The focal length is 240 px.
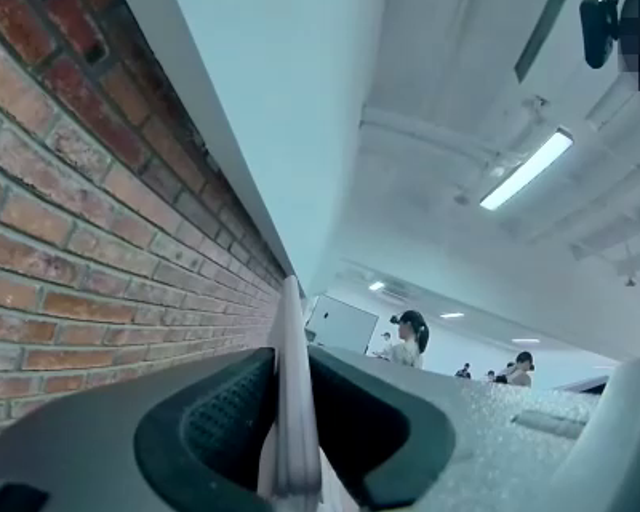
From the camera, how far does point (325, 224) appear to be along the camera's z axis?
6.741ft

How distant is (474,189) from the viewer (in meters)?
2.50

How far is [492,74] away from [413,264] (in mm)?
2418

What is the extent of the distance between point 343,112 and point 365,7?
1.797ft

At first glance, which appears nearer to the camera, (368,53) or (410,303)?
(368,53)

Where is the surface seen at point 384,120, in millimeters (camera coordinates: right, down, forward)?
(559, -1095, 1795)

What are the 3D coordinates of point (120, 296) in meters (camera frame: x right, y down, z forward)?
(-0.417, 0.100, 0.417)

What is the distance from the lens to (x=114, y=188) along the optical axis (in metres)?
0.32

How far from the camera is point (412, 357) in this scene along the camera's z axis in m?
1.71

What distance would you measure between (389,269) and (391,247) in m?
0.31

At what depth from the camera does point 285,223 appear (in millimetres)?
906

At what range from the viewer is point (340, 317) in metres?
4.53

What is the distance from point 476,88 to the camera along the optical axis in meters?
1.63

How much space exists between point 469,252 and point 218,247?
3595mm

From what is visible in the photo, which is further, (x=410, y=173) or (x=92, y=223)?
(x=410, y=173)

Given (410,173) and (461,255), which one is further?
(461,255)

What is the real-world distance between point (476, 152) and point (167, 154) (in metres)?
2.16

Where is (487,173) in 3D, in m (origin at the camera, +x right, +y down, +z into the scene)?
(1.494, -0.681, 1.878)

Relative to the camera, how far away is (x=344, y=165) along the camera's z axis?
191.5cm

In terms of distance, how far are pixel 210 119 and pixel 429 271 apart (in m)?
3.44

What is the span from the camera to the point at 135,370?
0.54m

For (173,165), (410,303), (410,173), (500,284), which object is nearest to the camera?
(173,165)

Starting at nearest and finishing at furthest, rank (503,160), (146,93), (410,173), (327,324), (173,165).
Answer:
(146,93) → (173,165) → (503,160) → (410,173) → (327,324)
